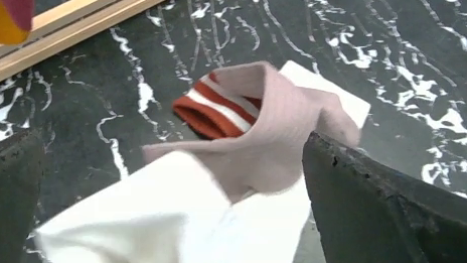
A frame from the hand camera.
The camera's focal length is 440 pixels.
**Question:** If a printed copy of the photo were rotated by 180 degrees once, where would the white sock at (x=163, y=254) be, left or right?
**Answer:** Right.

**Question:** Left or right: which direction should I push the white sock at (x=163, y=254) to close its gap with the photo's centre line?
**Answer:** Right.

